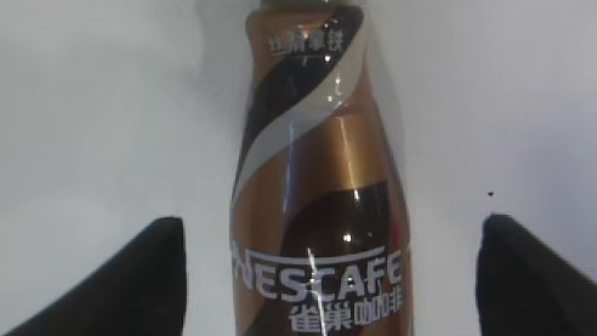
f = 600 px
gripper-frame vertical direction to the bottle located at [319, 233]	down
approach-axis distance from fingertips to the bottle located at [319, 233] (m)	0.04
